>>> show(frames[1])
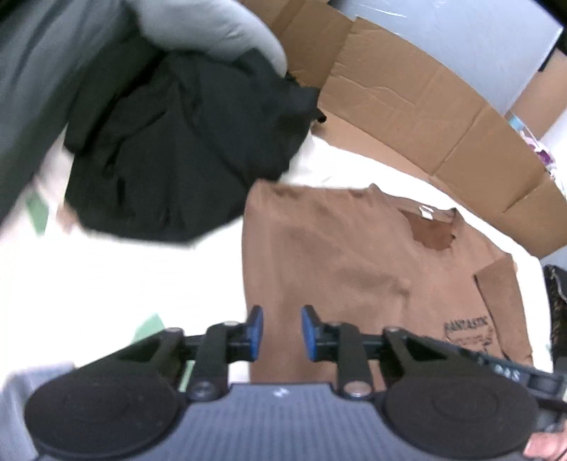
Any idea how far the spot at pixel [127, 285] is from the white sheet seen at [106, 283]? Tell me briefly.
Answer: I'd say 21mm.
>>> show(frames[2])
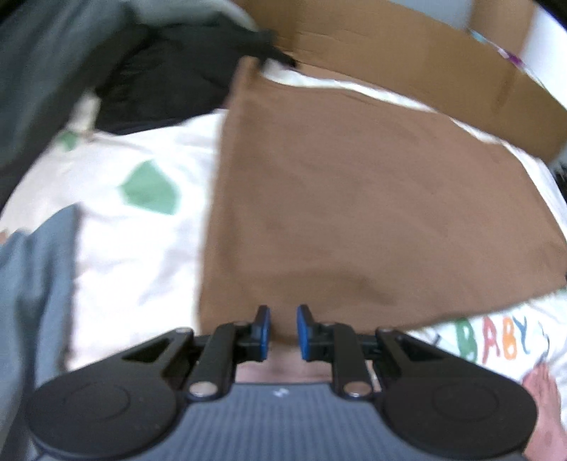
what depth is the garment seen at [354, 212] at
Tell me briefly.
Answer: It's 208mm away.
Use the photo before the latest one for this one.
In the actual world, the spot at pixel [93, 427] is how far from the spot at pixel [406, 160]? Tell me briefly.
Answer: roughly 602mm
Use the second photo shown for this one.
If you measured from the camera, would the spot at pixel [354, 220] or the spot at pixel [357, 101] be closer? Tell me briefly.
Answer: The spot at pixel [354, 220] is closest.
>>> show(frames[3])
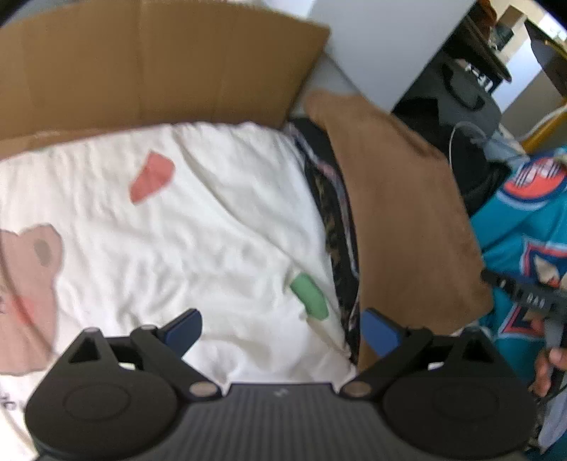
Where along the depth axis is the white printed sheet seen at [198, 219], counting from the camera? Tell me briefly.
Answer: The depth is 269mm.
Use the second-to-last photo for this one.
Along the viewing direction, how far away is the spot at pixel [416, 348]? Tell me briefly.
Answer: 79mm from the camera.
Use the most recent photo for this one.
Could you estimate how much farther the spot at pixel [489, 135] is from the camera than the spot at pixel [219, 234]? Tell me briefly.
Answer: Around 320mm deeper.
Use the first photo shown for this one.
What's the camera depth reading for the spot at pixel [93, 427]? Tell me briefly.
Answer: Maybe 36mm.
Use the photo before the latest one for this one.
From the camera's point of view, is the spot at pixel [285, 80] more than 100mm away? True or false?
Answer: true
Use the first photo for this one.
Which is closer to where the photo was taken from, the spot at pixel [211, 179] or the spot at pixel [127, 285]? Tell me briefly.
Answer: The spot at pixel [127, 285] is closer to the camera.
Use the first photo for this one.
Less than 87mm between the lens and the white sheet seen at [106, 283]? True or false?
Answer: false
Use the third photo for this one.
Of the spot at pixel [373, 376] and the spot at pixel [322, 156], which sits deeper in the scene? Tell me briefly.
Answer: It would be the spot at pixel [322, 156].
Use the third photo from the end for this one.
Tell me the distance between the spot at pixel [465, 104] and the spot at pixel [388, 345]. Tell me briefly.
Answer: Around 524mm.
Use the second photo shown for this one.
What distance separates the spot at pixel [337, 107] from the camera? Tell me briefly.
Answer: Somewhere near 304mm.
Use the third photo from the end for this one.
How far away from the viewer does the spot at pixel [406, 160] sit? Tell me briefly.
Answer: 497mm, roughly.
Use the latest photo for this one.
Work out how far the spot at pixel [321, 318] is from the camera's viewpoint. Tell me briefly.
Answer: That's 258mm.
